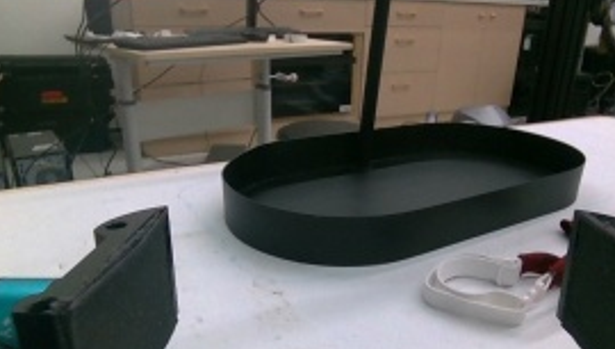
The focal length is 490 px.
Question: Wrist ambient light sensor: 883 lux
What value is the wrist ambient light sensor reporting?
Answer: The wrist ambient light sensor reads 883 lux.

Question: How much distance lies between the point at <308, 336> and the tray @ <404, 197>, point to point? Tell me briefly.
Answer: ~18 cm

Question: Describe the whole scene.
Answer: A black, rounded container with low walls and a tall upright handle sits on a white tabletop, with a white looped strap with dark red parts nearby. Two dark gripper jaws show at the left and right edges. Behind the table are light wooden drawers, a desk and some dark equipment.

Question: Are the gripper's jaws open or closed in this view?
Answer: Wide open

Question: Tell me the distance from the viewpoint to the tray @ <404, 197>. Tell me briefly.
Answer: I'd say 37 cm.

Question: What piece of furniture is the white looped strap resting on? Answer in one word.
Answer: Table

